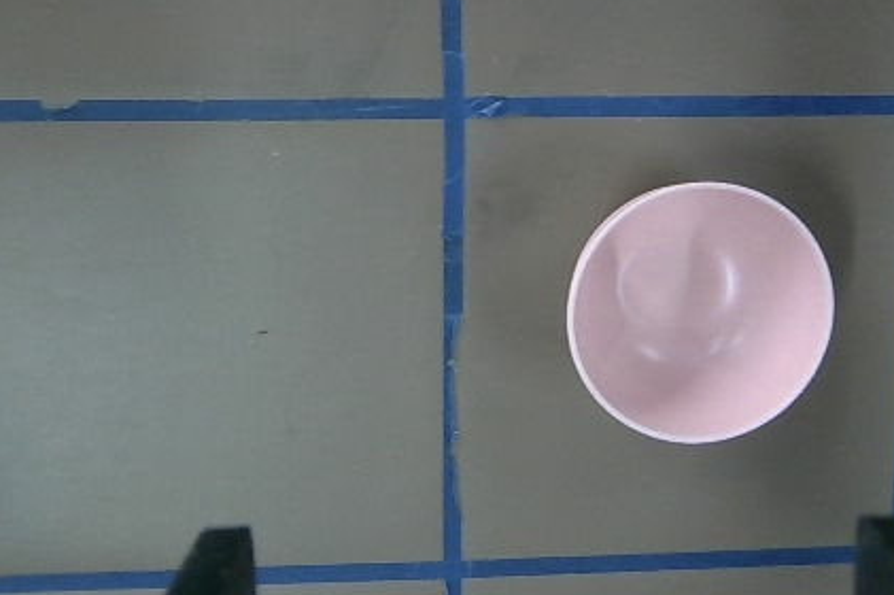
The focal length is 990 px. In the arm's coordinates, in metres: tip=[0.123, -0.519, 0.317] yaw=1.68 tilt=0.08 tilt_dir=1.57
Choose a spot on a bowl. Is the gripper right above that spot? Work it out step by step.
Bowl: pixel (699, 309)
Where the gripper would land: (451, 238)
Gap right in the image ≈ 0.121 m
Gap up in the image ≈ -0.038 m
Image right, in the arm's axes = (cos(yaw), sin(yaw)) = (cos(1.68), sin(1.68)) = (-0.109, 0.994)
Image up, in the arm's axes = (-sin(yaw), cos(yaw)) = (-0.994, -0.109)
Move = gap right × image right + gap up × image up = 0.121 × (-0.109, 0.994) + (-0.038) × (-0.994, -0.109) = (0.025, 0.124) m
Target = tip + move = (0.123, -0.519) + (0.025, 0.124) = (0.148, -0.395) m
Distance to move = √(0.025² + 0.124²) = 0.126 m
Lined up (within 0.02 m)? 0.126 ≥ 0.02, so no
